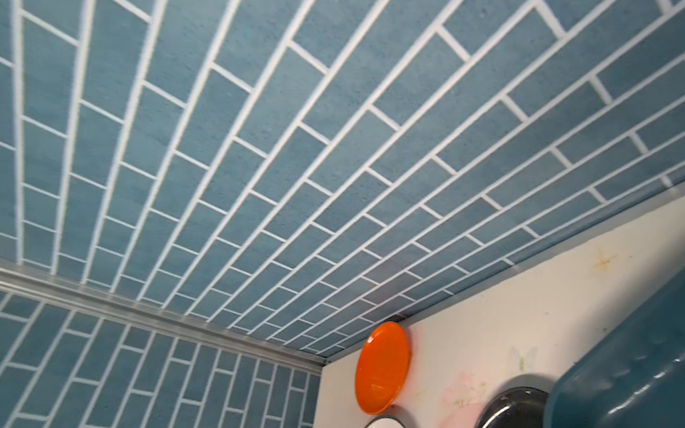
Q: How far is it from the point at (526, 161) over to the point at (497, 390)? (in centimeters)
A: 27.1 cm
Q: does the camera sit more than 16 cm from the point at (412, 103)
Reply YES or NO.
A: YES
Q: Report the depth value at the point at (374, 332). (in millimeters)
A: 689 mm
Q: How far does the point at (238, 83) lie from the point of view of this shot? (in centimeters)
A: 38.0 cm
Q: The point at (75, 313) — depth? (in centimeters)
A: 74.7 cm
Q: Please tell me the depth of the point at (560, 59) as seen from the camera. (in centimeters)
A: 29.6 cm
